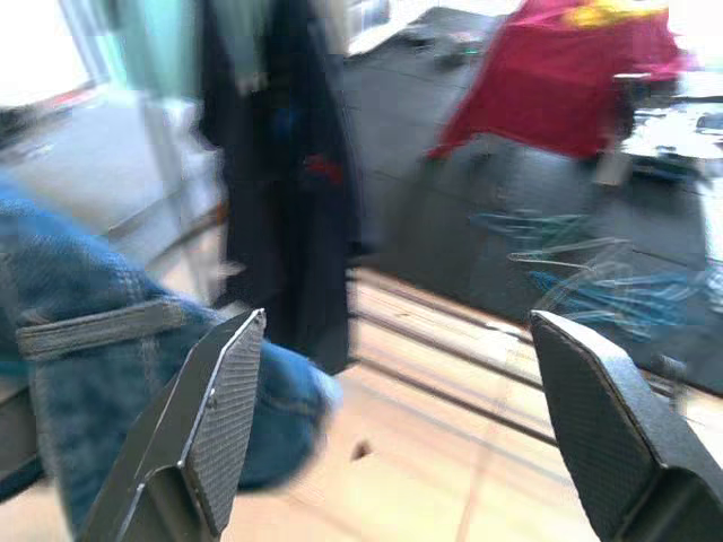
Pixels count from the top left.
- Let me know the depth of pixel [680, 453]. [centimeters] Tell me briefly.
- The depth of pixel [680, 453] is 6.6cm.
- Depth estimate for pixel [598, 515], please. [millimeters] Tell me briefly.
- The z-distance from the camera to pixel [598, 515] is 79mm.
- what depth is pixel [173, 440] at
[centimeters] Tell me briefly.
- Pixel [173, 440] has a depth from the camera of 6.8cm.
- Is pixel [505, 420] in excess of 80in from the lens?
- no
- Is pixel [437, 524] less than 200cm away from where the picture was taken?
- yes
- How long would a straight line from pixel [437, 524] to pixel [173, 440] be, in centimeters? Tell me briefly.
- The straight-line distance between pixel [437, 524] and pixel [173, 440] is 90.2cm.
